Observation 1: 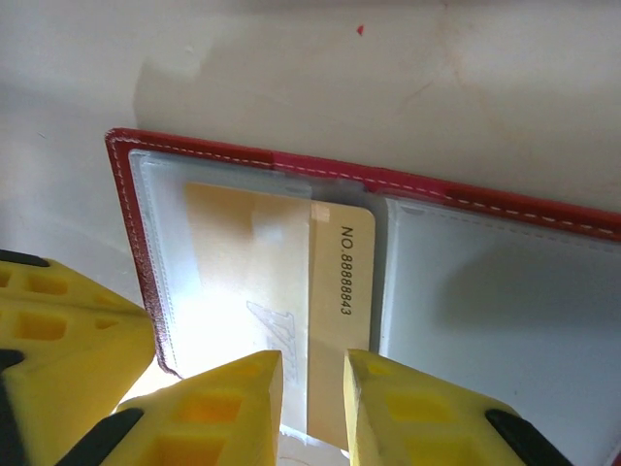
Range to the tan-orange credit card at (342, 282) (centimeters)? 9.6
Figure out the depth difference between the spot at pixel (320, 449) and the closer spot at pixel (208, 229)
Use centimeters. 3.3
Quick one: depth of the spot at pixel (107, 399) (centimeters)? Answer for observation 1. 9.7
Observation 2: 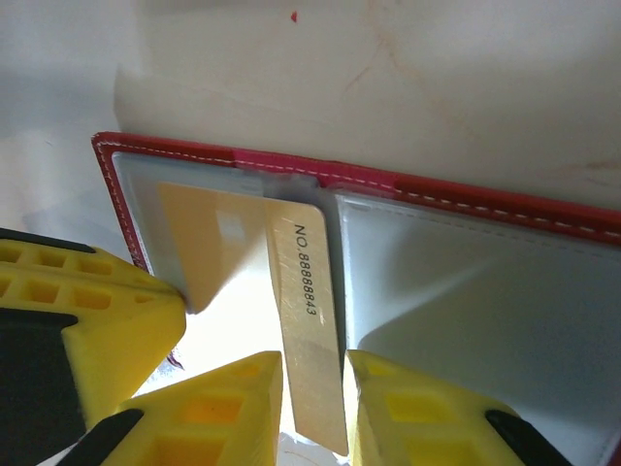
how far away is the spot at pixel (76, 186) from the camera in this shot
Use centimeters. 15.7
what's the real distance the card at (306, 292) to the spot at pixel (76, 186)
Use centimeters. 11.9
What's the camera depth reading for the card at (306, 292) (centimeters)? 9.4
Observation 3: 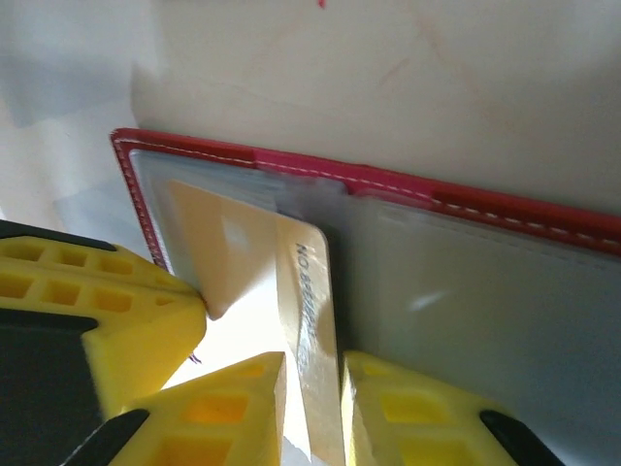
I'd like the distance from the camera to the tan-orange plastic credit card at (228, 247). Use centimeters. 9.7
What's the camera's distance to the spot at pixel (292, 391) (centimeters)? 10.6
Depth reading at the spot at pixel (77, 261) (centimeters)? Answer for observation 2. 12.0
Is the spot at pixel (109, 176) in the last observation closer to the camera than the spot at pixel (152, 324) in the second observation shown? no
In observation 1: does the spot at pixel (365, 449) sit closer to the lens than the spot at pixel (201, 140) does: yes
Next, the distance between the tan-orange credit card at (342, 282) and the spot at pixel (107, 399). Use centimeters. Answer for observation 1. 6.7
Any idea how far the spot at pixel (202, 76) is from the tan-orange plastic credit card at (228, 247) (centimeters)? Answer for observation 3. 4.1
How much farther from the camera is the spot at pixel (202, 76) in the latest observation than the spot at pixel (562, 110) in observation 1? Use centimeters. 2.2
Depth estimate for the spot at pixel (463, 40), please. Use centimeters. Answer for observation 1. 6.7
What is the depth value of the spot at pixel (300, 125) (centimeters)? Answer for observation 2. 8.2
